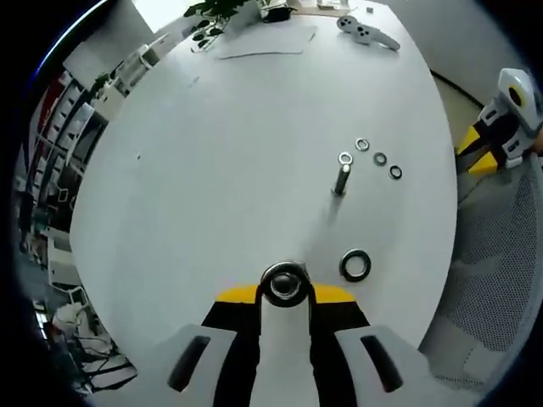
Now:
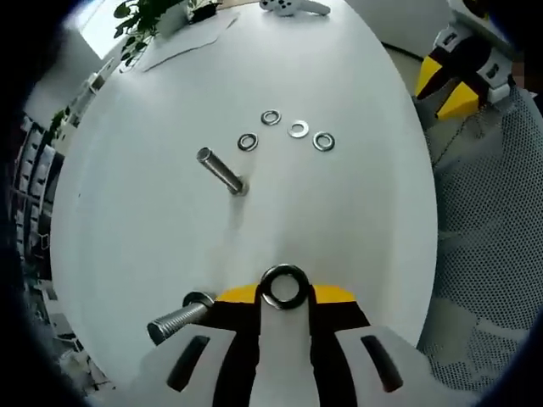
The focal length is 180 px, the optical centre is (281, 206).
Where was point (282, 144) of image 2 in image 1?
[368, 165]
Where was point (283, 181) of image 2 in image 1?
[367, 191]
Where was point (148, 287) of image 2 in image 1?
[229, 254]
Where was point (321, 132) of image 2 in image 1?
[393, 163]
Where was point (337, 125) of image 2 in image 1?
[403, 160]
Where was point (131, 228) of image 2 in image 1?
[220, 200]
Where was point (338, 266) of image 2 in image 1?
[391, 255]
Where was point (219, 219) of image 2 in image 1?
[318, 208]
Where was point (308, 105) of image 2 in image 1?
[386, 140]
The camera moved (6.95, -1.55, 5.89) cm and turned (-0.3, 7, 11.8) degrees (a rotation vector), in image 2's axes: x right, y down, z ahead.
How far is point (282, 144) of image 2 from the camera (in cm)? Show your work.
In image 1: (368, 165)
Lens distortion: too large to triangulate
Depth by eye ≈ 15.3 cm
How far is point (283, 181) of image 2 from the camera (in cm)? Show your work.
In image 1: (367, 191)
Lens distortion: too large to triangulate
Depth by eye ≈ 14.6 cm
